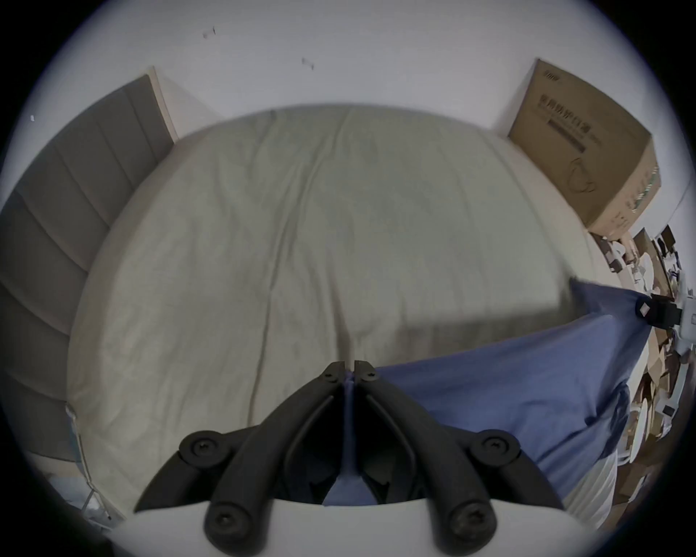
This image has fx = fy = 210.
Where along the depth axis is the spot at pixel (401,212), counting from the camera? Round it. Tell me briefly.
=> 29 centimeters, roughly.
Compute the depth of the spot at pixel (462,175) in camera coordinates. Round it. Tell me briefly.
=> Estimated at 36 centimeters.
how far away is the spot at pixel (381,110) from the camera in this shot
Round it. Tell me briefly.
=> 55 centimeters from the camera.
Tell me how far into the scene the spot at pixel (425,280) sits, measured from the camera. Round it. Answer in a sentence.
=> The spot at pixel (425,280) sits about 24 centimeters away.
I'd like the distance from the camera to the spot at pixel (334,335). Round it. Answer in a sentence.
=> That's 20 centimeters.
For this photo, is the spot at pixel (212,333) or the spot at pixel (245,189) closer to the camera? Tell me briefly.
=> Looks like the spot at pixel (212,333).
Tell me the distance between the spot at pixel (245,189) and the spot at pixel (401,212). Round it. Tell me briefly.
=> About 26 centimeters apart.
